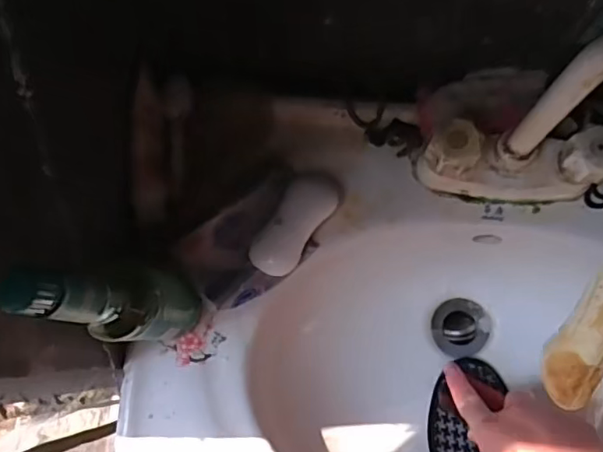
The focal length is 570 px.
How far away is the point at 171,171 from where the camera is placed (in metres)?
0.47

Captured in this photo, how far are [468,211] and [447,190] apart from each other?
2.5cm

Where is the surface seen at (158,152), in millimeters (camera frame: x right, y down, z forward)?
(-116, -60, 470)

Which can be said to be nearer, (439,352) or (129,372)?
(129,372)

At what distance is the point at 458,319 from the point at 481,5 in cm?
30.4

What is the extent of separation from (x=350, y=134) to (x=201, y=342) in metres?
0.21

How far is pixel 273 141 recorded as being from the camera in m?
0.49

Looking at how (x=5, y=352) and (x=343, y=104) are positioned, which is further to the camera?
(x=343, y=104)

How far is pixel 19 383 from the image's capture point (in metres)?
0.47

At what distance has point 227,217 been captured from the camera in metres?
0.45

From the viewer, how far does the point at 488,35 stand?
39.7 cm

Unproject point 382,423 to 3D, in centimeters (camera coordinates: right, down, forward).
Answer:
(7.6, 18.6, 51.7)

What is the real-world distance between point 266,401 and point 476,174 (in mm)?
247

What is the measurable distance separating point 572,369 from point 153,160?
0.35 metres

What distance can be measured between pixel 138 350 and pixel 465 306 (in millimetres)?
314

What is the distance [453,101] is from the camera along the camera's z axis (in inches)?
17.48

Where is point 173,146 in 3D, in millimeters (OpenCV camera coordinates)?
(-106, -65, 476)

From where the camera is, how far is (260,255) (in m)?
0.46

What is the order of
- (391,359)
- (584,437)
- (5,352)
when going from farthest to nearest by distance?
(391,359)
(584,437)
(5,352)

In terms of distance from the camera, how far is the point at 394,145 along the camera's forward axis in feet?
1.54

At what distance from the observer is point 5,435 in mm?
1217

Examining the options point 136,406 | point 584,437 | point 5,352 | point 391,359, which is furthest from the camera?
point 391,359

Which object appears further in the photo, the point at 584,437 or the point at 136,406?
the point at 136,406
